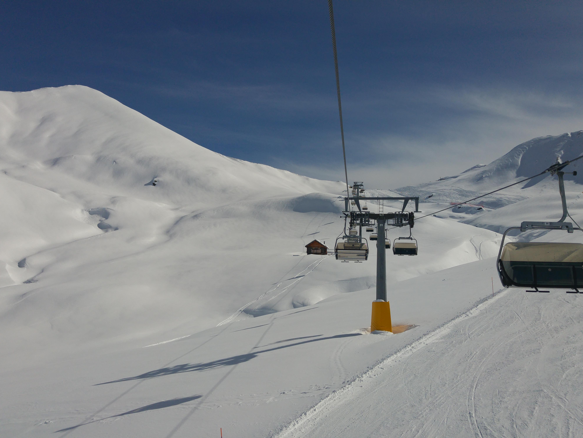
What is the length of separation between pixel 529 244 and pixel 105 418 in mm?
10403

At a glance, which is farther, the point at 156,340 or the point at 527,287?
the point at 156,340

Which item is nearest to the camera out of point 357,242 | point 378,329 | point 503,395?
point 503,395

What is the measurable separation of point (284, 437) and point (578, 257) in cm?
787

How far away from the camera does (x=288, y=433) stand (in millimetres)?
7193

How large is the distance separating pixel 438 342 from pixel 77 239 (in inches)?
2599

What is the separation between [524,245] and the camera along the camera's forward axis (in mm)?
9728

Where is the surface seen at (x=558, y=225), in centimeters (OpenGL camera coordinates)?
(565, -14, -842)

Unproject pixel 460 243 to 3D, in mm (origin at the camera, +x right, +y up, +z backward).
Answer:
(23013, -3377, -54314)

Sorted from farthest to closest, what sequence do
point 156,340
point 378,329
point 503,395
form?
point 156,340
point 378,329
point 503,395

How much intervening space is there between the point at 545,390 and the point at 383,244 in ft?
25.2

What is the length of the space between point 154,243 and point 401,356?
190ft

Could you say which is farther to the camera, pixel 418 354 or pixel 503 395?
pixel 418 354

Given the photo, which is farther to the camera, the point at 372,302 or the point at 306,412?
the point at 372,302

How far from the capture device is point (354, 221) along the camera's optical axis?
674 inches

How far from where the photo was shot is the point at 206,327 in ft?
92.0

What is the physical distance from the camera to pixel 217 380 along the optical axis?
10.5m

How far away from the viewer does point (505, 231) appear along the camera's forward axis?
9039 millimetres

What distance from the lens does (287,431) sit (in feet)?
23.7

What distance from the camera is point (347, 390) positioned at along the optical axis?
8.93m

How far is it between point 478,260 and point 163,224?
54712 mm

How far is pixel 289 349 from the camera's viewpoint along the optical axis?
1319cm

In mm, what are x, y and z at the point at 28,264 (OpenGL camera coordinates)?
(-32728, -5620, -50845)
